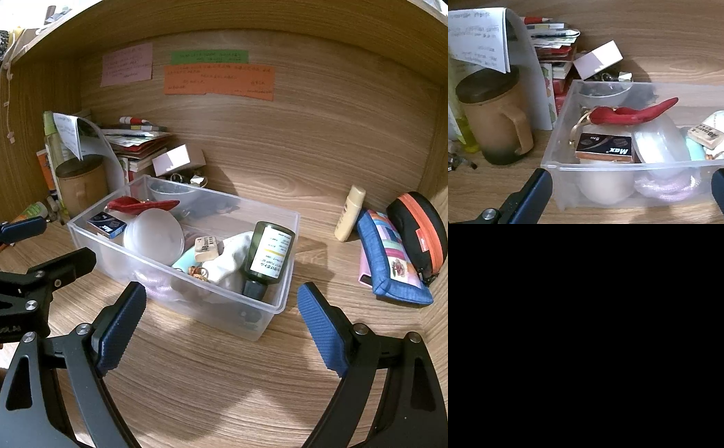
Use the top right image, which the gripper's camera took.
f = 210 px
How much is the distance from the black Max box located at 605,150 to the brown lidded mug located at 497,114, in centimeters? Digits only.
12.9

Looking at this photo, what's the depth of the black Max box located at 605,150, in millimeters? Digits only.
166

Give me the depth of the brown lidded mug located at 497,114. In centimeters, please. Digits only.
21.7

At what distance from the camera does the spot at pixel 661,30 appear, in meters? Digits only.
0.332

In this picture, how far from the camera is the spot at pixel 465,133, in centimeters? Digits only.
27.4

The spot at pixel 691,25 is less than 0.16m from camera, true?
No.

